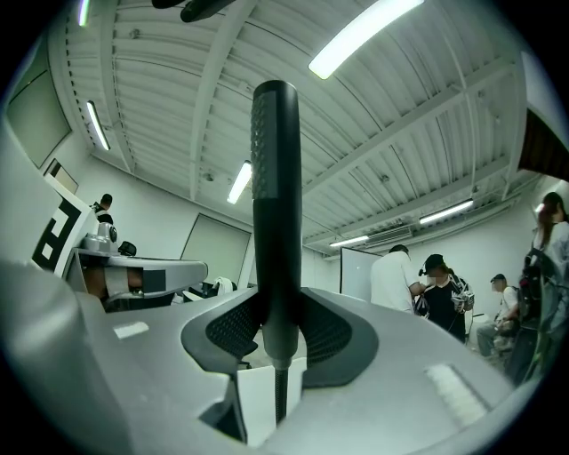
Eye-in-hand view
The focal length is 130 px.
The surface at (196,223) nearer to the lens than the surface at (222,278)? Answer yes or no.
No.

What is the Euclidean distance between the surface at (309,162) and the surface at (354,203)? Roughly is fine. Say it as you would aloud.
One hundred twenty-nine centimetres.

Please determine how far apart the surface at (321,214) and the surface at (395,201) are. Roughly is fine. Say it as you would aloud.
One hundred fifty-four centimetres.

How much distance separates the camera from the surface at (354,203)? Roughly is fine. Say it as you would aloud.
Two hundred forty-three centimetres.

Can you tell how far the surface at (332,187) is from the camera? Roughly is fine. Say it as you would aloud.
Two hundred eighteen centimetres.

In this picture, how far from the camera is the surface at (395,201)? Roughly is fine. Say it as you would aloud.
Two hundred eleven centimetres.

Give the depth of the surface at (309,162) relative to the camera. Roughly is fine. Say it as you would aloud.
One hundred seventy-nine centimetres.

